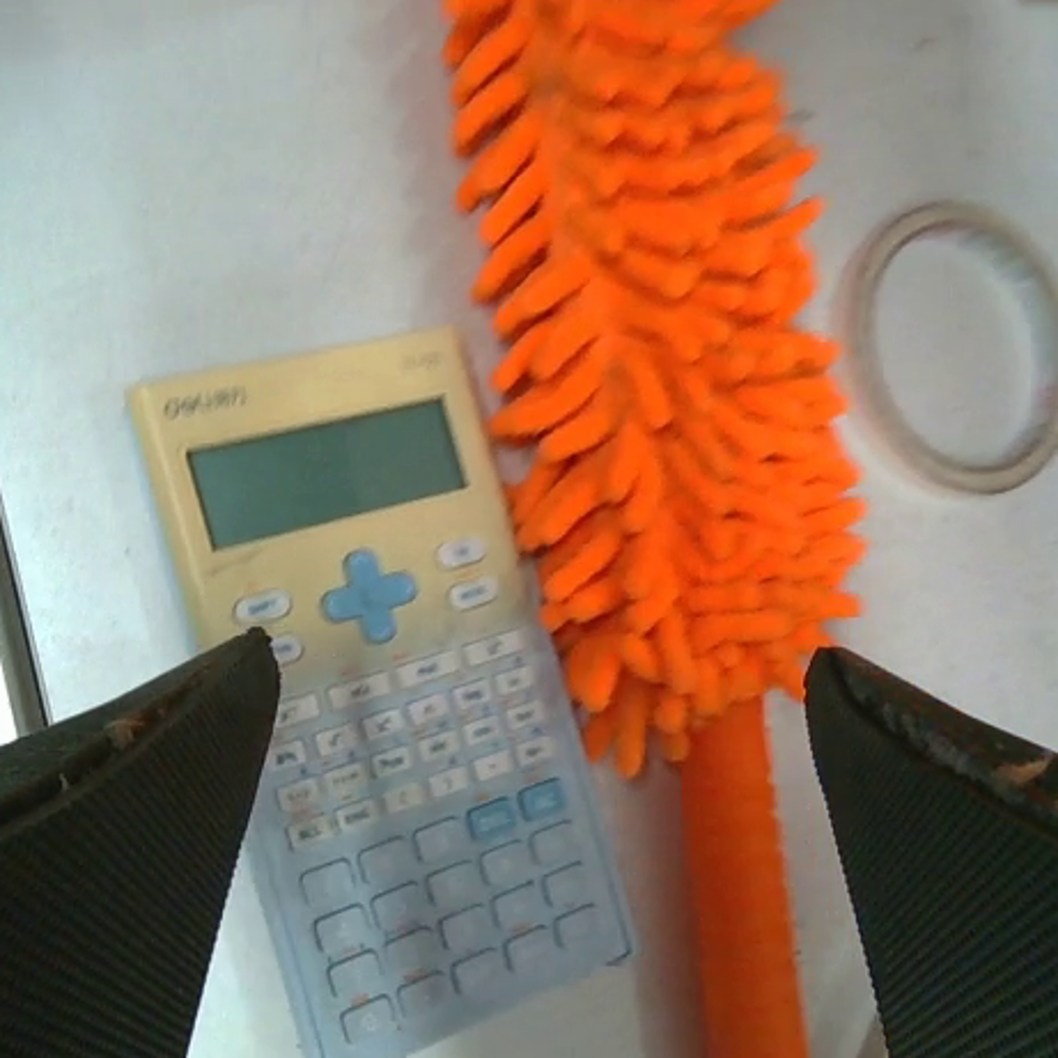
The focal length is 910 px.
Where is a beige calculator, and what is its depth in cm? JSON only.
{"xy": [428, 843], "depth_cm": 20.5}
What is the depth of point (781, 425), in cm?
22.3
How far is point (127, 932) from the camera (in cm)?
9.8
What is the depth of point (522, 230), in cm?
22.3
